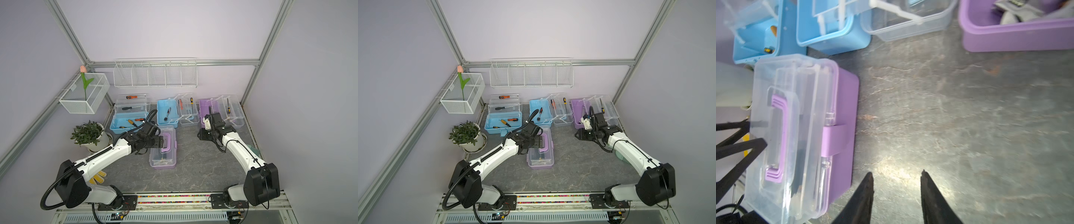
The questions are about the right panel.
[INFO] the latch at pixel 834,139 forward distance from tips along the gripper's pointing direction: 0.11 m
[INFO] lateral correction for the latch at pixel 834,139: left
